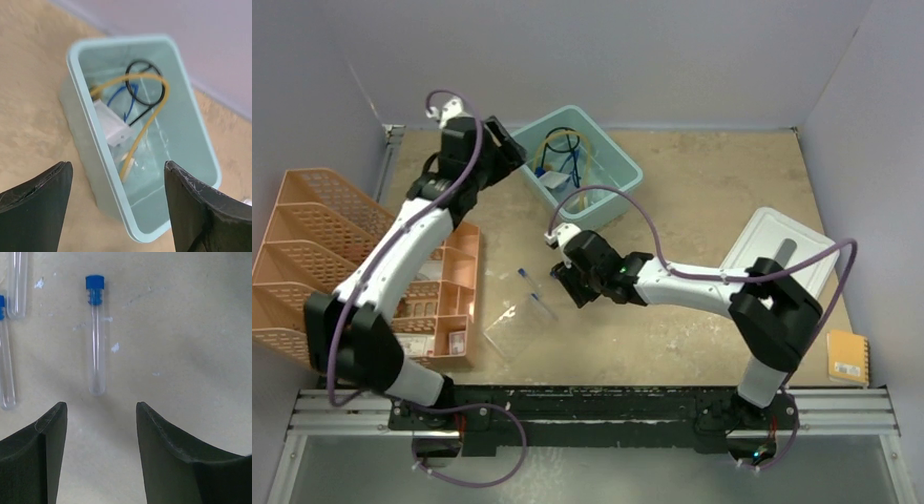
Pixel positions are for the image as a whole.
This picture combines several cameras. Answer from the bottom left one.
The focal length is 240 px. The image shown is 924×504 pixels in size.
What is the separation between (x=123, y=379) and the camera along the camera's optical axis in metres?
0.188

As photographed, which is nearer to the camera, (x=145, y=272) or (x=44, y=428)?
(x=44, y=428)

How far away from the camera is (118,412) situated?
0.632 feet

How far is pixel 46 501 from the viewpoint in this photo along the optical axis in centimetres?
9.1

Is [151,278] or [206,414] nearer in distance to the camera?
[151,278]

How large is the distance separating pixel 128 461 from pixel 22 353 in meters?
0.122

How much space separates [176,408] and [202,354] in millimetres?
46

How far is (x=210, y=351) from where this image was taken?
19.0 cm

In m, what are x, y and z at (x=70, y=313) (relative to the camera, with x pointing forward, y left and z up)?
(0.174, 0.041, 0.047)

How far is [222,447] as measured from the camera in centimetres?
20.7

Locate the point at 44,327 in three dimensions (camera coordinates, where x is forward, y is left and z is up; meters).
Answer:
(0.175, 0.060, 0.037)

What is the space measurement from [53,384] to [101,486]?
97 mm

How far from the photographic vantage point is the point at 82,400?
18.8 cm

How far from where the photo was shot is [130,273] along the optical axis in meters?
0.173

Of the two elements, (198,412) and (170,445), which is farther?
(198,412)

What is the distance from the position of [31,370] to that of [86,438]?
0.227ft

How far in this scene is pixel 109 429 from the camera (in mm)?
195
